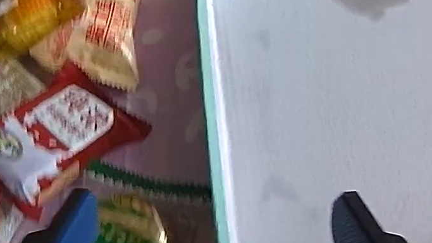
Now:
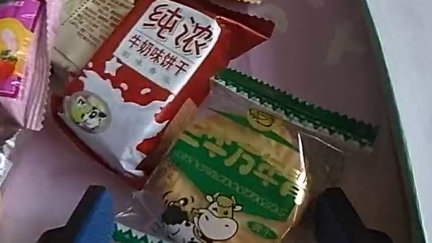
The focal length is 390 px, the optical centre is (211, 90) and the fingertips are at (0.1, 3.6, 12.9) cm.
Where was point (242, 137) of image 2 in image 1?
[113, 217]
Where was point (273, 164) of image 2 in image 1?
[139, 233]
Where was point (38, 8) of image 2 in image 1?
out of view
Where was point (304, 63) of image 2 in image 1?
[166, 142]
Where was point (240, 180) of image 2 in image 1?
out of view
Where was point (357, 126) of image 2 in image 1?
[204, 191]
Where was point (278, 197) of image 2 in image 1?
out of view
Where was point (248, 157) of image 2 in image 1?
[121, 232]
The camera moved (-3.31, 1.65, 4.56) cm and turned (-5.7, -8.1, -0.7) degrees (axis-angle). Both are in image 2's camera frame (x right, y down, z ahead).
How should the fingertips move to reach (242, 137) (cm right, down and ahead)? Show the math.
Match in image 1: (113, 217)
Lens distortion: too large to triangulate
Depth ~ 12.3 cm
Right of the camera = (x - centre x) * depth / focal length = (242 - 211) * 12.3 / 390 = 1.0 cm
Down from the camera = (y - centre y) * depth / focal length = (137 - 90) * 12.3 / 390 = 1.5 cm
From the fingertips = (right, down, depth) - fingertips = (1.0, 1.5, 12.3) - (0.1, 3.6, 12.9) = (0.9, -2.1, -0.6) cm
Would closing now pinch that exact spot? no
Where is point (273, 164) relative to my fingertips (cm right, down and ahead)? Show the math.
Match in image 1: (139, 233)
Lens distortion: too large to triangulate
Depth ~ 11.7 cm
Right of the camera = (x - centre x) * depth / focal length = (273 - 211) * 11.7 / 390 = 1.9 cm
Down from the camera = (y - centre y) * depth / focal length = (164 - 90) * 11.7 / 390 = 2.2 cm
From the fingertips = (right, down, depth) - fingertips = (1.9, 2.2, 11.7) - (0.1, 3.6, 12.9) = (1.8, -1.4, -1.2) cm
Would closing now pinch that exact spot? maybe
